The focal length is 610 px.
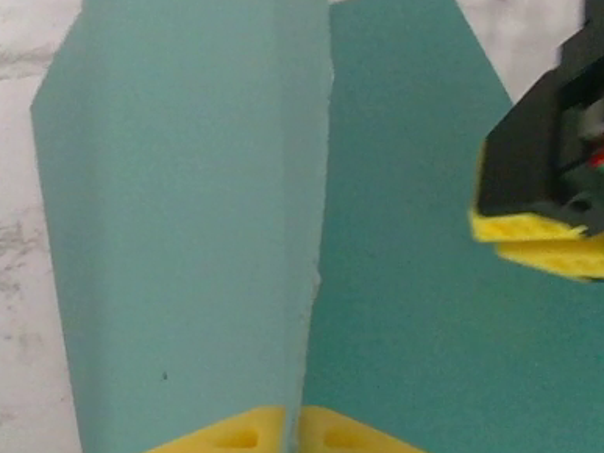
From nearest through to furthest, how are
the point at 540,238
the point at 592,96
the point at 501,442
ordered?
the point at 592,96 → the point at 540,238 → the point at 501,442

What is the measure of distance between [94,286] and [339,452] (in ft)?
0.83

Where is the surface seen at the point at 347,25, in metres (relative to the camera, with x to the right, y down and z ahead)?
(0.026, -0.116, 0.358)

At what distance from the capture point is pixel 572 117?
0.19 meters

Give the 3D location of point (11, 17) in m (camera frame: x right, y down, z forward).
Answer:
(-0.189, -0.136, 0.396)

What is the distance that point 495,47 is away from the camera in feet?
1.12

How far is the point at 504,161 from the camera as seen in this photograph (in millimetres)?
226

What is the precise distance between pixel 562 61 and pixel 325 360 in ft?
0.52

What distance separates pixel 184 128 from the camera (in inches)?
12.28

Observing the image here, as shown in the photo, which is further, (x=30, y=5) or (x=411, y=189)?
(x=30, y=5)

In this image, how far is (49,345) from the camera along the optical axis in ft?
0.98

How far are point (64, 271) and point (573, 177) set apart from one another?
246mm

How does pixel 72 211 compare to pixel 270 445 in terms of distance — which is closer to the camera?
pixel 270 445

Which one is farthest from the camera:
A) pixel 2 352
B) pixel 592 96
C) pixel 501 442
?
pixel 2 352

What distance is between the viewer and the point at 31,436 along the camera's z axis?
0.923ft

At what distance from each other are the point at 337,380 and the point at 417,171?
113 millimetres

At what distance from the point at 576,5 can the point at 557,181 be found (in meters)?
0.20

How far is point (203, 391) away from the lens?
0.27 meters

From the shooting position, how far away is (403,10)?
0.36 m

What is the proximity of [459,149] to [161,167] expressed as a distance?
152mm

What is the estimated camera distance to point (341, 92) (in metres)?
0.34

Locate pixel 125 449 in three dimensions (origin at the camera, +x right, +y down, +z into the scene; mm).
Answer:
(-80, 101, 272)

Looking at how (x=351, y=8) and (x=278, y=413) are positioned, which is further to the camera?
(x=351, y=8)
